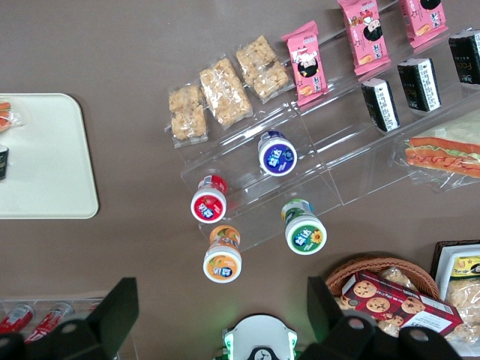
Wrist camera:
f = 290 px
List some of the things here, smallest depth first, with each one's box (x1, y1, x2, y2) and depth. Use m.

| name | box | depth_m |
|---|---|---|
| packaged sandwich | [405, 110, 480, 178] | 0.369 |
| black rectangular snack pack | [398, 58, 441, 112] | 0.412 |
| black rectangular snack pack | [362, 78, 400, 133] | 0.418 |
| pink snack package | [338, 0, 391, 75] | 0.453 |
| pink snack package | [399, 0, 448, 48] | 0.455 |
| pink snack package | [281, 21, 328, 106] | 0.468 |
| packaged sandwich | [236, 36, 294, 104] | 0.501 |
| packaged sandwich | [169, 85, 208, 148] | 0.520 |
| clear plastic display rack | [178, 1, 480, 251] | 0.591 |
| white tray | [0, 94, 98, 219] | 0.605 |
| red cookie box | [342, 271, 463, 336] | 0.613 |
| brown wicker basket | [326, 257, 440, 299] | 0.641 |
| red soda can | [0, 304, 34, 334] | 0.686 |
| red soda can | [25, 302, 74, 344] | 0.689 |

